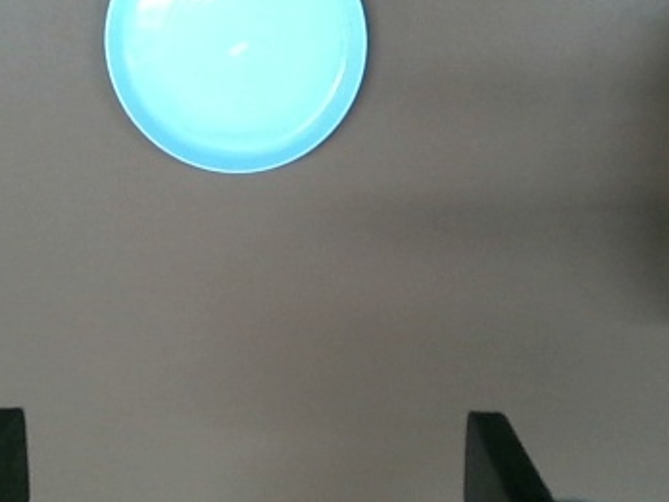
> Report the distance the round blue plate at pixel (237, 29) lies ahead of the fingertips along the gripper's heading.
That'd be 38.5cm.
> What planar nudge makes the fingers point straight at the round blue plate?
The move is 3.0cm left and 13.1cm up.
